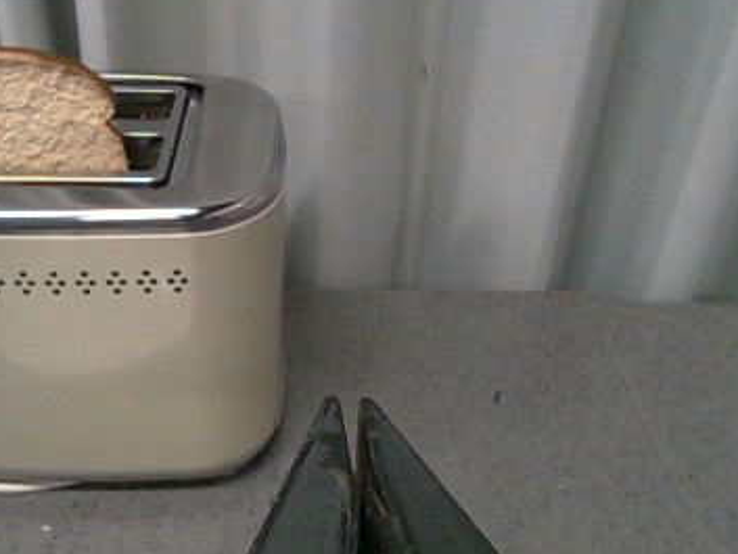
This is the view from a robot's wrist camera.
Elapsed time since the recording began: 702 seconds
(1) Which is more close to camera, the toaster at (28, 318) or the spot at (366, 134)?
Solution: the toaster at (28, 318)
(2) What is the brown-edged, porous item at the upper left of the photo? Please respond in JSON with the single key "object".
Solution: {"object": "slice of bread"}
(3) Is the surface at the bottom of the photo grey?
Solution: Yes, it is grey.
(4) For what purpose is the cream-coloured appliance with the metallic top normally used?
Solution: Toasting bread.
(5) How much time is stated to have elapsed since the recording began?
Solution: The stated elapsed time is 702 seconds.
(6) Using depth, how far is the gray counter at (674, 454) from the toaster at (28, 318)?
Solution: 36.4 cm
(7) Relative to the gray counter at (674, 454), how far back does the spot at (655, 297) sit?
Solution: 14.3 cm
